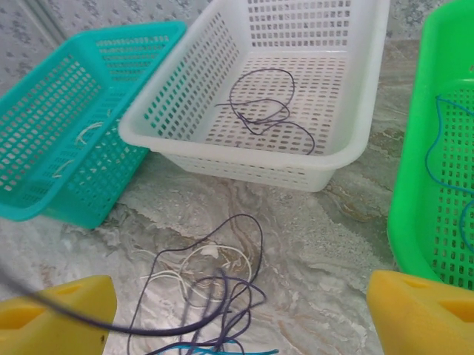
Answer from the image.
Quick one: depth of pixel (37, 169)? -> About 0.478 m
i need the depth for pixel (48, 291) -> About 0.079 m
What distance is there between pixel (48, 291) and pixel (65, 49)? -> About 0.563 m
